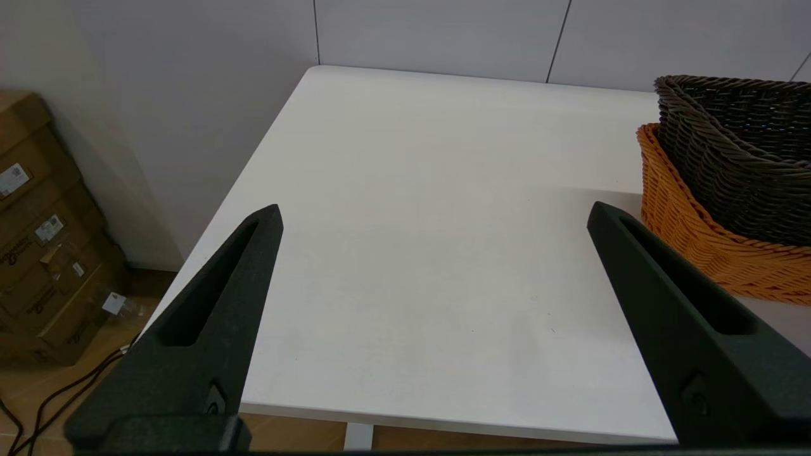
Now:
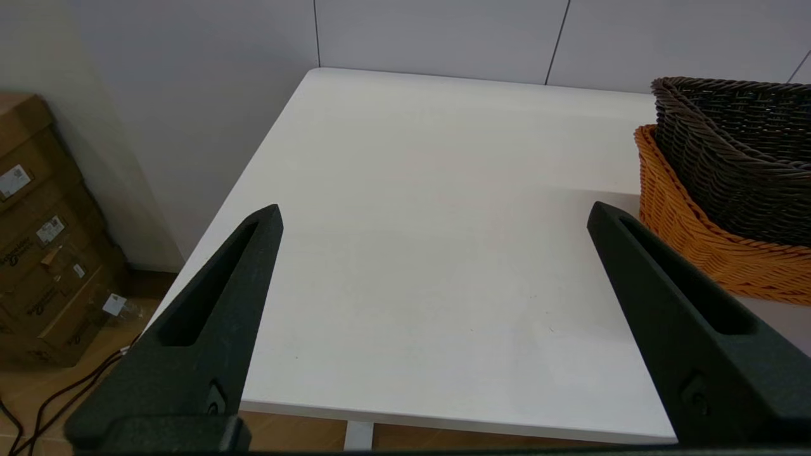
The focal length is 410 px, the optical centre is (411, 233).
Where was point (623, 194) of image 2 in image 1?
[625, 193]
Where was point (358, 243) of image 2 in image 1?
[358, 243]
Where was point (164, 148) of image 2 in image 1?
[163, 146]
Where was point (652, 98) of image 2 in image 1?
[655, 96]
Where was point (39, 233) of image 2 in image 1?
[38, 232]
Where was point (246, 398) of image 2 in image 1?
[244, 399]
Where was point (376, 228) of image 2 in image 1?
[376, 227]
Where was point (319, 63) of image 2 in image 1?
[319, 61]
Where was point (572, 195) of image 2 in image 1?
[573, 195]
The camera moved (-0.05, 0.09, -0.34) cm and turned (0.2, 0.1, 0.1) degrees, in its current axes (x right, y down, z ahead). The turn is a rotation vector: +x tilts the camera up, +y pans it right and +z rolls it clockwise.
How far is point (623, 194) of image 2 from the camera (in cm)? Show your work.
Match in image 1: (625, 193)
Lens distortion: small
With the camera's turn undone = (625, 193) rotated by (-0.2, -0.1, -0.1) degrees = (624, 194)
Parallax in x = 624 − 623 = 1 px, too small to triangulate
Estimated depth ≈ 48.8 cm
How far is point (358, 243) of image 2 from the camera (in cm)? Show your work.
Match in image 1: (358, 243)
Lens distortion: small
With the camera's turn undone = (358, 243) rotated by (-0.2, -0.1, -0.1) degrees = (357, 245)
Parallax in y = 245 − 243 = 2 px, too small to triangulate
Estimated depth ≈ 39.8 cm
